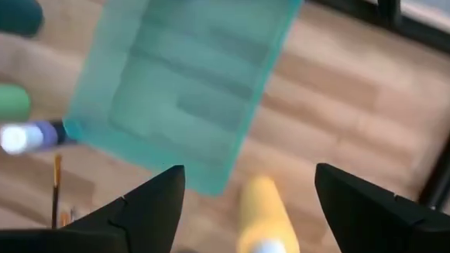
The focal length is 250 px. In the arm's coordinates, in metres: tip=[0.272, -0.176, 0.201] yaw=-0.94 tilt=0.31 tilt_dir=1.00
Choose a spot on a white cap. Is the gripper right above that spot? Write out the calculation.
White cap: pixel (22, 136)
Going straight down, the gripper lands at: (258, 132)
Gap right in the picture ≈ -0.221 m
Gap up in the picture ≈ 0.001 m
Picture right, in the arm's axes = (cos(yaw), sin(yaw)) = (cos(-0.94), sin(-0.94)) = (0.590, -0.808)
Picture up, in the arm's axes = (-sin(yaw), cos(yaw)) = (0.808, 0.590)
Move = gap right × picture right + gap up × picture up = -0.221 × (0.590, -0.808) + 0.001 × (0.808, 0.590) = (-0.130, 0.179) m
Target = tip + move = (0.272, -0.176) + (-0.130, 0.179) = (0.142, 0.003) m
Distance to move = √((-0.130)² + 0.179²) = 0.221 m
Lined up (within 0.02 m)? 0.221 ≥ 0.02, so no
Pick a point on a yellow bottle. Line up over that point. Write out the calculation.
Yellow bottle: pixel (268, 250)
Going straight down, the gripper lands at: (258, 132)
Gap right in the picture ≈ 0.009 m
Gap up in the picture ≈ -0.071 m
Picture right, in the arm's axes = (cos(yaw), sin(yaw)) = (cos(-0.94), sin(-0.94)) = (0.590, -0.808)
Picture up, in the arm's axes = (-sin(yaw), cos(yaw)) = (0.808, 0.590)
Move = gap right × picture right + gap up × picture up = 0.009 × (0.590, -0.808) + (-0.071) × (0.808, 0.590) = (-0.052, -0.049) m
Target = tip + move = (0.272, -0.176) + (-0.052, -0.049) = (0.220, -0.225) m
Distance to move = √((-0.052)² + (-0.049)²) = 0.071 m
Lined up before moving (within 0.02 m)? 0.071 ≥ 0.02, so no
